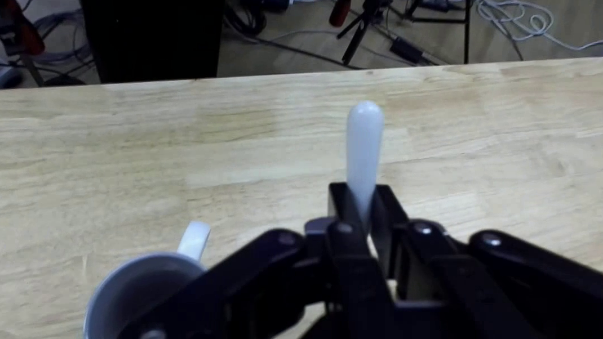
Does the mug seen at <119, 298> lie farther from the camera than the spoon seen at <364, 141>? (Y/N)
Y

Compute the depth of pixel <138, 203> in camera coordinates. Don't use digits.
forty-one centimetres

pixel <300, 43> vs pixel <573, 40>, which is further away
pixel <573, 40>

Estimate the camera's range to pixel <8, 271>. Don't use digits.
thirty-five centimetres

